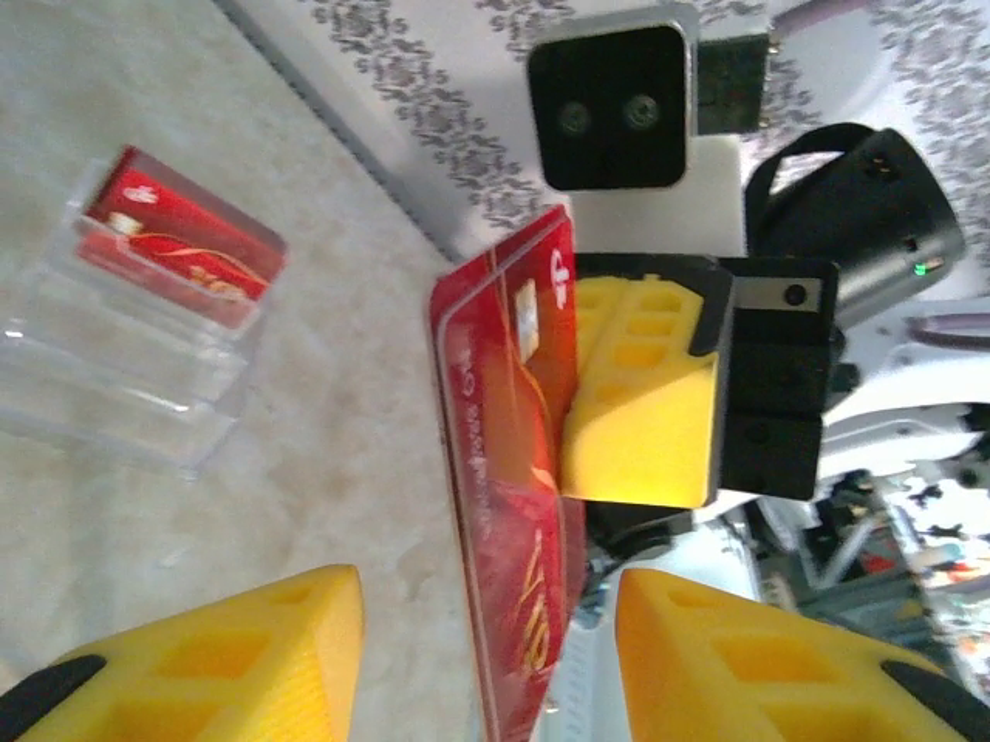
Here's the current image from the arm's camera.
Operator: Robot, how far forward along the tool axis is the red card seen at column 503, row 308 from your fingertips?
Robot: 1.0cm
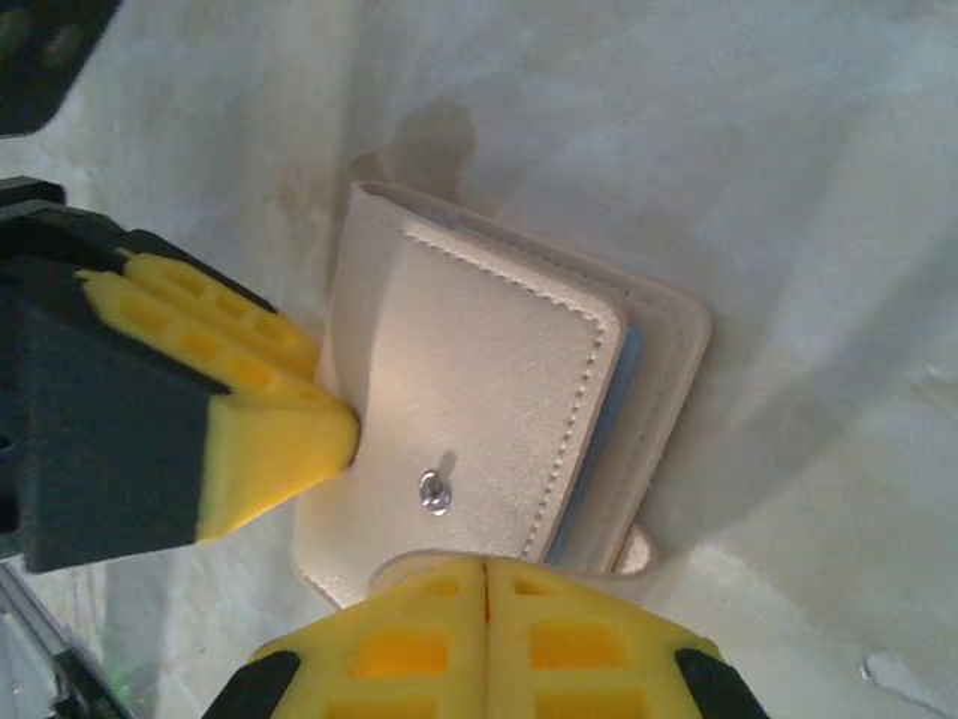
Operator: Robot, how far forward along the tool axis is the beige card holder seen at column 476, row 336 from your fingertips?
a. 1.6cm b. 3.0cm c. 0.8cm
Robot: b
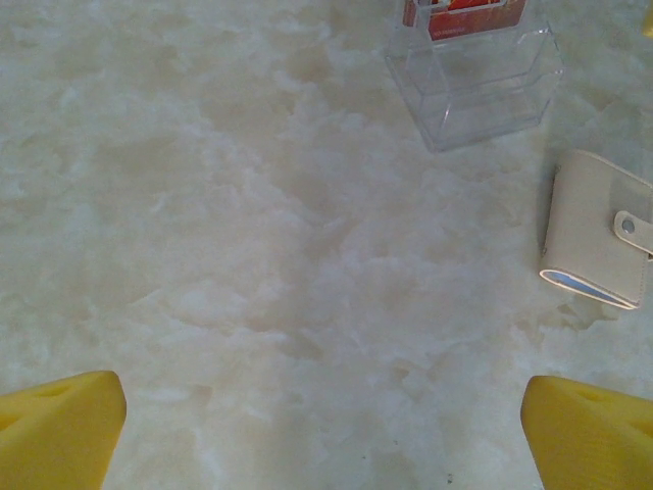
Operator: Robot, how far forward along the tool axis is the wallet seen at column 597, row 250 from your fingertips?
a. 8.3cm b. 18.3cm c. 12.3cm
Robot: b
